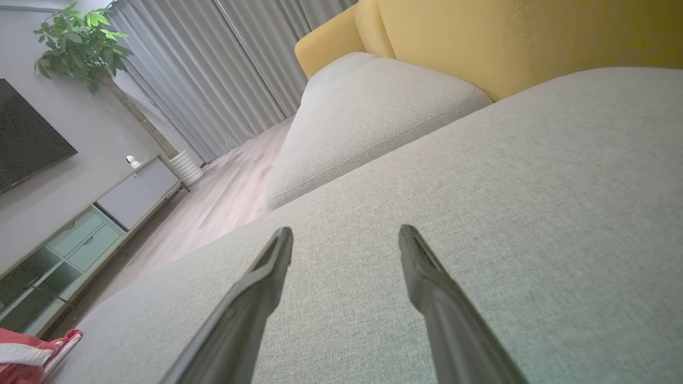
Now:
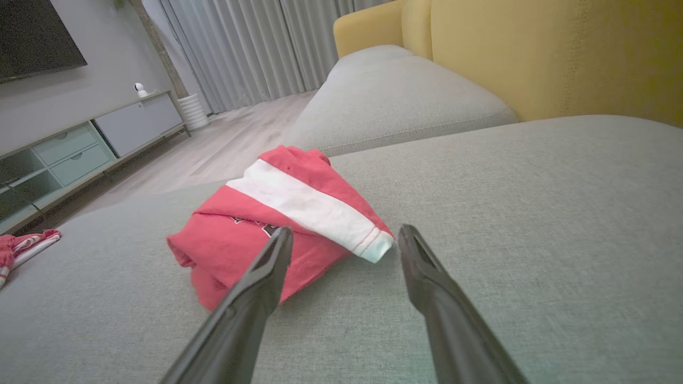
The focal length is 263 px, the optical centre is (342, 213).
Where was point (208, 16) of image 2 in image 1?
[178, 75]
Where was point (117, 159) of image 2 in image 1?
[127, 232]
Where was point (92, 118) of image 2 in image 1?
[94, 201]
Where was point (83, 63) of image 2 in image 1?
[73, 152]
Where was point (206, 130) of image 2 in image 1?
[203, 181]
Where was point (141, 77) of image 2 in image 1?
[130, 149]
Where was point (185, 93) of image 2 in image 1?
[175, 152]
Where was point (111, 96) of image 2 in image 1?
[107, 175]
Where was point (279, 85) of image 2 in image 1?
[260, 119]
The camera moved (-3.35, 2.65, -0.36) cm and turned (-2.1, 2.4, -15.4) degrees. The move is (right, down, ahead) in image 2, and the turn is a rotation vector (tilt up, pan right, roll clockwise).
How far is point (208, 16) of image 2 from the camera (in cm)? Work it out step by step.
Match in image 1: (178, 75)
Lens distortion: small
Corrected for the turn = (178, 75) rotated by (2.1, -2.4, 15.4) degrees = (205, 17)
Parallax in x = 205 - 208 = -3 px, too small to triangulate
Depth by eye ≈ 308.9 cm
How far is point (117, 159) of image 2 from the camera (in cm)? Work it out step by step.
Match in image 1: (127, 232)
Lens distortion: small
Corrected for the turn = (127, 232) rotated by (2.1, -2.4, 15.4) degrees = (112, 162)
Parallax in x = 112 - 117 = -5 px, too small to triangulate
Depth by eye ≈ 198.5 cm
